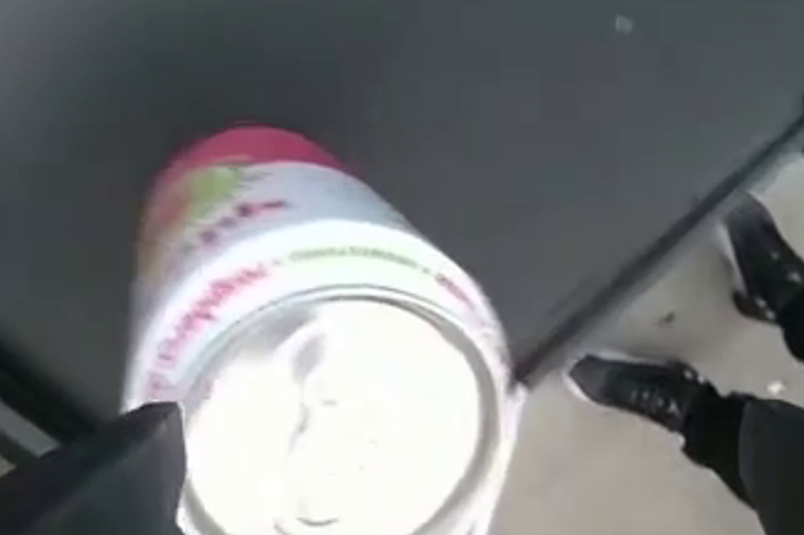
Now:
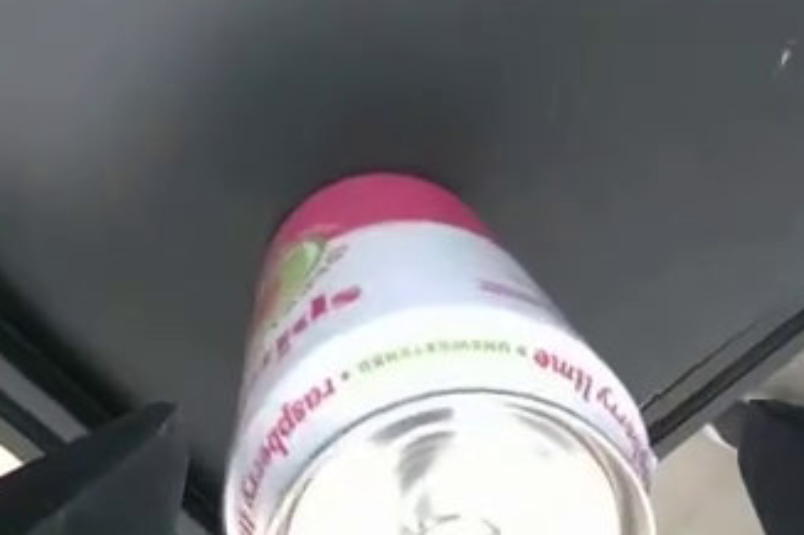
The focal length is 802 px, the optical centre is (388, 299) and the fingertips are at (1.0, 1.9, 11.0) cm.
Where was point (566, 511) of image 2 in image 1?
[435, 396]
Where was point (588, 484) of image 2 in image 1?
[453, 371]
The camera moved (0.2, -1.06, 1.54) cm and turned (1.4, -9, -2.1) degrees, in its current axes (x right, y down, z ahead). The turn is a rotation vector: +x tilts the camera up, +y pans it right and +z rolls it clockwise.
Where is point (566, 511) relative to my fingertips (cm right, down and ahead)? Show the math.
Match in image 1: (435, 396)
Lens distortion: small
Corrected for the turn = (435, 396) rotated by (-1.4, 9, 2.1) degrees = (560, 422)
Parallax in y = 422 - 511 = -89 px
Pixels from centre = 422 - 299 = 123 px
Depth = (focal length · move down - pixels from centre · move ahead) / parallax = (802 · (-1.06) - 123 · 1.54) / (-89) = (-850.12 - 189.42) / (-89) = -1039.54 / (-89) = 11.7 cm
Right of the camera = (x - centre x) · depth / focal length = (566 - 388) · 11.7 / 802 = 2.6 cm
Down from the camera = (y - centre y) · depth / focal length = (511 - 299) · 11.7 / 802 = 3.1 cm
From the fingertips = (right, down, depth) - fingertips = (2.6, 3.1, 11.7) - (1.0, 1.9, 11.0) = (1.6, 1.2, 0.7) cm
Is that point where the fingertips would close? maybe
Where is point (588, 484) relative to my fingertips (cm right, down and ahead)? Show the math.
Match in image 1: (453, 371)
Lens distortion: small
Corrected for the turn = (453, 371) rotated by (-1.4, 9, 2.1) degrees = (580, 398)
Parallax in y = 398 - 484 = -86 px
Pixels from centre = 398 - 299 = 99 px
Depth = (focal length · move down - pixels from centre · move ahead) / parallax = (802 · (-1.06) - 99 · 1.54) / (-86) = (-850.12 - 152.46) / (-86) = -1002.58 / (-86) = 11.7 cm
Right of the camera = (x - centre x) · depth / focal length = (588 - 388) · 11.7 / 802 = 2.9 cm
Down from the camera = (y - centre y) · depth / focal length = (484 - 299) · 11.7 / 802 = 2.7 cm
From the fingertips = (right, down, depth) - fingertips = (2.9, 2.7, 11.7) - (1.0, 1.9, 11.0) = (1.9, 0.8, 0.7) cm
Is that point where the fingertips would close? yes
